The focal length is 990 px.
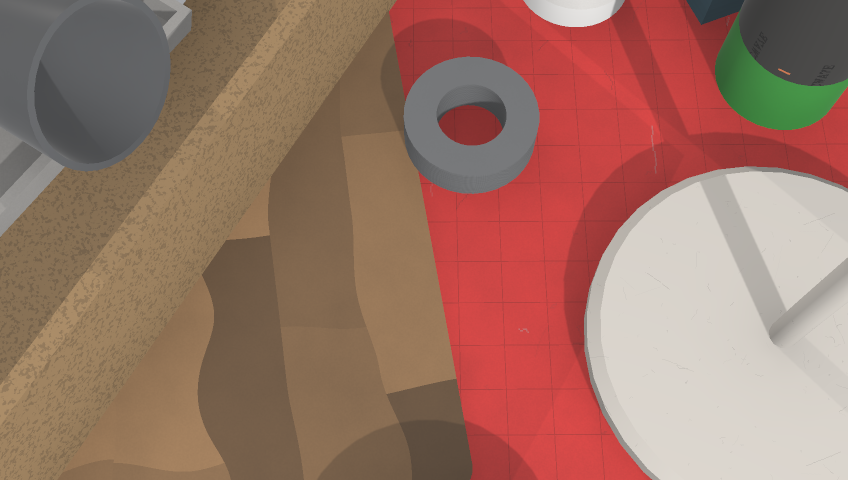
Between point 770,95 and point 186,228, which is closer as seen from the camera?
point 186,228

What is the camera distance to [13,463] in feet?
1.191

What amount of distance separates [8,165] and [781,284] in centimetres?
32.9

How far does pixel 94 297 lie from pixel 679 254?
0.241 meters

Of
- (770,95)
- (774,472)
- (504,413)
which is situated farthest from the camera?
(770,95)

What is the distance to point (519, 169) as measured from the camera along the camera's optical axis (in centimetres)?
45.3

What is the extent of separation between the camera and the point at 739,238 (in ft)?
1.410

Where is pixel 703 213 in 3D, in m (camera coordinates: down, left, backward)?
(-0.012, -0.123, -0.434)

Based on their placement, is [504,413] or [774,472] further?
[504,413]

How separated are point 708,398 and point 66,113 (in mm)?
287

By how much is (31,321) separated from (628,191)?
27.4 centimetres

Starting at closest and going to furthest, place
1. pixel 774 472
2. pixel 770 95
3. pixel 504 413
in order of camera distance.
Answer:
pixel 774 472
pixel 504 413
pixel 770 95

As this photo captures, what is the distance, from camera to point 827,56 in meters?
0.412

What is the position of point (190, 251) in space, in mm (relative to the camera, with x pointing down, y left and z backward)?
(5, 99, -416)

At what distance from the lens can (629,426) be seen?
0.399m

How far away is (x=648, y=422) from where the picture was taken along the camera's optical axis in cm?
39.9

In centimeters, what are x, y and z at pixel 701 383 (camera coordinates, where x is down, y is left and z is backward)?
(5.9, -11.4, -40.5)

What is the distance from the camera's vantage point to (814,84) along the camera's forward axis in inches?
17.03

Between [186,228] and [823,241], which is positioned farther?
[823,241]

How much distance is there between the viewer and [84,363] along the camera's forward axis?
1.235ft

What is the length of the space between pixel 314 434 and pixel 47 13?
0.638 feet

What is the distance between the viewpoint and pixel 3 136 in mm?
414

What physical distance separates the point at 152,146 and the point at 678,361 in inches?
10.13
